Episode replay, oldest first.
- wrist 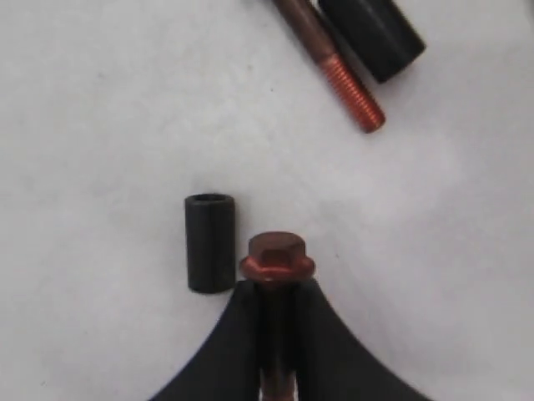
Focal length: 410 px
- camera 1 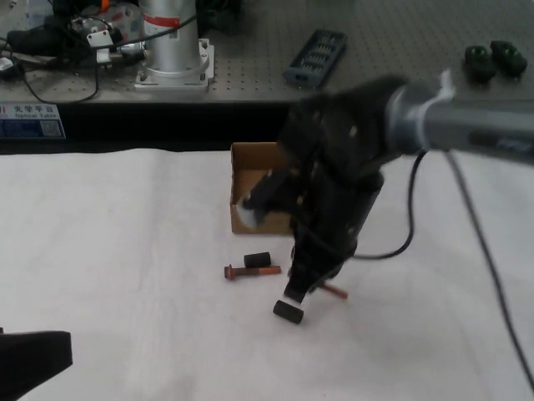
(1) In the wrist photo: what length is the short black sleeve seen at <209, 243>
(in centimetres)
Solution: Roughly 3.4 centimetres
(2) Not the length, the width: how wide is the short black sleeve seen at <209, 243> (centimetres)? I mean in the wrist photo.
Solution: Roughly 1.7 centimetres
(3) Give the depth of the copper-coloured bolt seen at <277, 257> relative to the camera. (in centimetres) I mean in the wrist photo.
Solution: Roughly 9.7 centimetres
